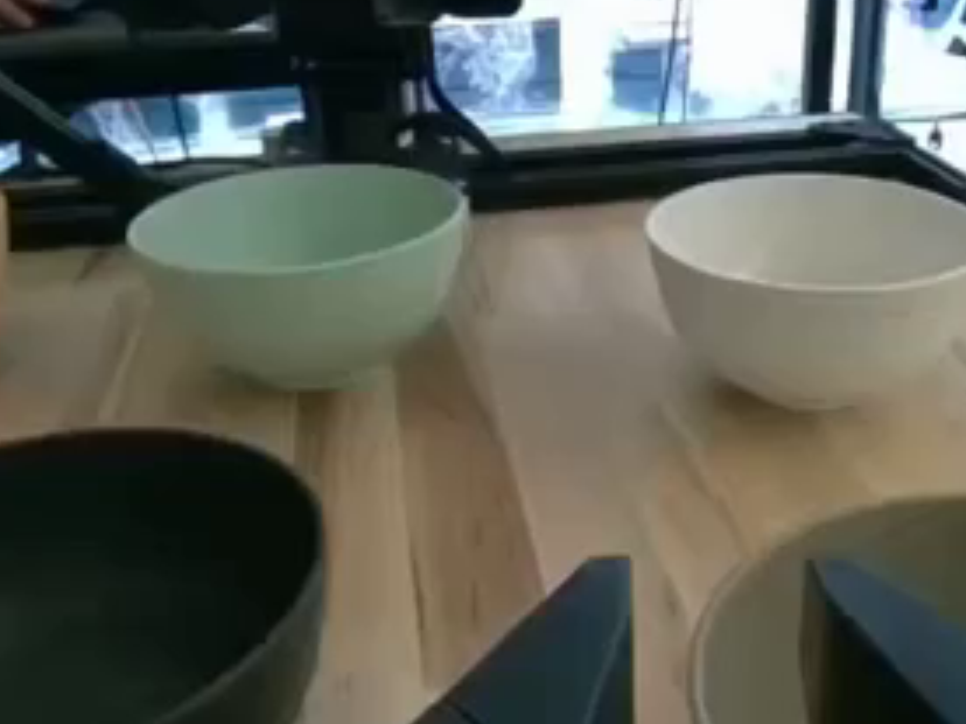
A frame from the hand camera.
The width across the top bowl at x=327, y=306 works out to 5.0 inches.
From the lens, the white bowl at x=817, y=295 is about 17.2 inches away.
